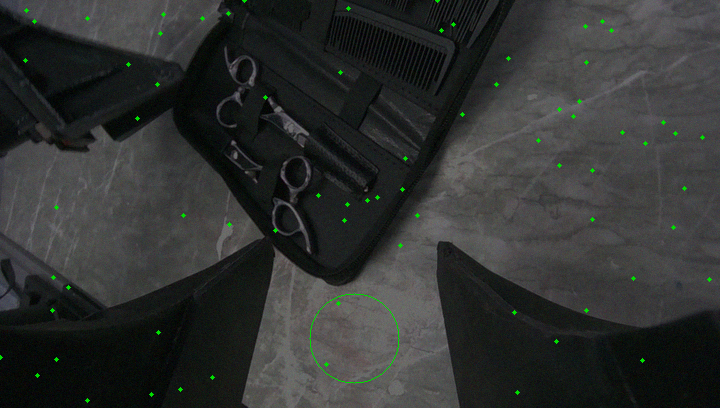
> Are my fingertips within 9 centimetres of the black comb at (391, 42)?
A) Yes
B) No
B
